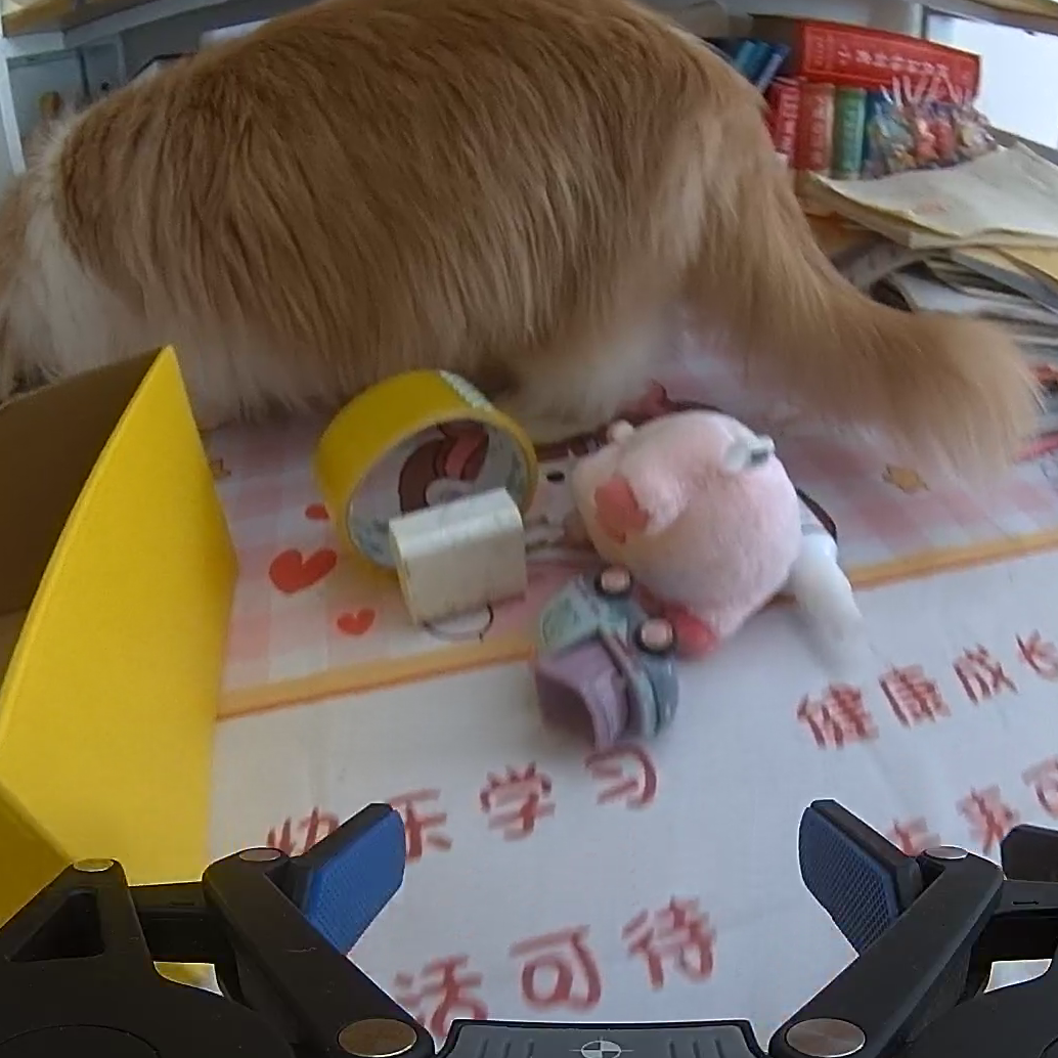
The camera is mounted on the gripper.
Q1. As a shutter curtain closes across the frame starting from the left, which is hidden last, the pink plush pig or the white charger block @ [459, 552]? Format: JSON
A1. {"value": "the pink plush pig"}

Q2. Does the pink plush pig lie within pixel columns 0 to width / 2? Format: JSON
A2. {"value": "no"}

Q3. If the orange cat is struck on the side facing away from the toy car, which way does it get knocked from the camera's view, right or left? Format: JSON
A3. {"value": "right"}

Q4. If crop_x is updated from the toy car's center x to the yellow tape roll's center x, does the crop move toward the left or right? Format: JSON
A4. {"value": "left"}

